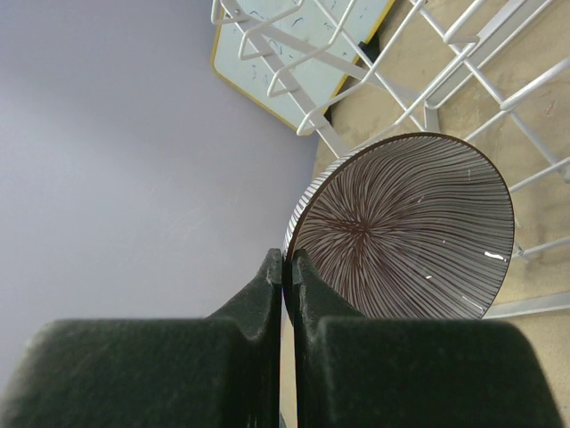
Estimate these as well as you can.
Check if the spot at x=101, y=239 is closer to camera than the spot at x=476, y=283. Answer: no
How far does the camera sit from the spot at x=139, y=178 in cm? Answer: about 59.8 centimeters
Which of the spot at x=360, y=278 and the spot at x=288, y=268 is at the greater distance from the camera? Answer: the spot at x=360, y=278
distance from camera to the spot at x=447, y=218 in cm? Answer: about 16.8 centimeters
Checking: how far is the spot at x=369, y=205 from my camera right now in cm? Answer: about 16.3 centimeters
